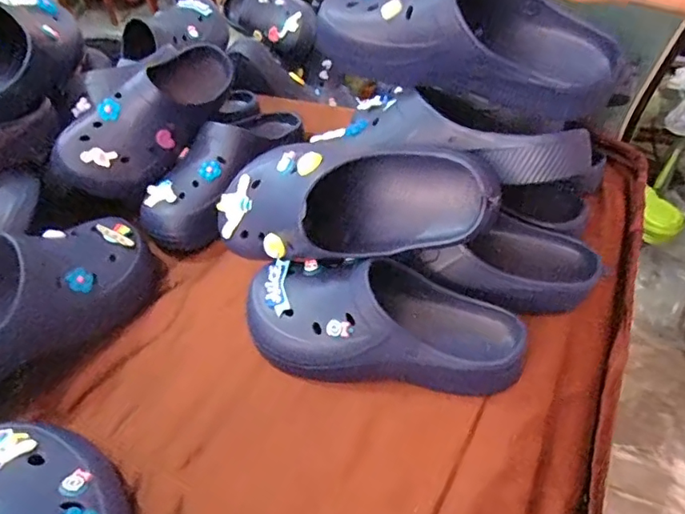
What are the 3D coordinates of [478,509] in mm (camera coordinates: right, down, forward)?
(103, 191, 399)

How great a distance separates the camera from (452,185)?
1.436ft

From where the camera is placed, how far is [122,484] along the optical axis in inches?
16.35

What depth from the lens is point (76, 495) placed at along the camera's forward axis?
0.373m

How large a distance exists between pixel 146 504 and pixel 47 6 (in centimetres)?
68.1

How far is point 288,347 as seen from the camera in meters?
0.481

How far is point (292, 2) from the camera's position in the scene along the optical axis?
117.5cm

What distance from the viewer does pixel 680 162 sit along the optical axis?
1.645 m

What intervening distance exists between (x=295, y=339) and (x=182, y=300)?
0.169 metres

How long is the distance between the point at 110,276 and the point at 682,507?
1.043 meters

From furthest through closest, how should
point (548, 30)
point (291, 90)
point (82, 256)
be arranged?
1. point (291, 90)
2. point (82, 256)
3. point (548, 30)

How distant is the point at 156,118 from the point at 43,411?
1.150 feet

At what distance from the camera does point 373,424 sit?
1.481ft

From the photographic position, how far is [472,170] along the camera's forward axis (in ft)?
1.396

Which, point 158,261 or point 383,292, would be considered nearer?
point 383,292

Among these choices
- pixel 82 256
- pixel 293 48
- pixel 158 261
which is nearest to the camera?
pixel 82 256

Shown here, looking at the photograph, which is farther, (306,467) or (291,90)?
(291,90)

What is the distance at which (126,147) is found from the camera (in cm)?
64.3

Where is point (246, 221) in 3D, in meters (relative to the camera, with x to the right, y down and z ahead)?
(-0.096, -0.036, 0.527)

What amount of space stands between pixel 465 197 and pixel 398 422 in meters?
0.199

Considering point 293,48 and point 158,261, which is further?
point 293,48

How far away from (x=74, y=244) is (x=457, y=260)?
0.392m

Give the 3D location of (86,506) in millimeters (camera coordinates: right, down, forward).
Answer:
(-179, 174, 368)
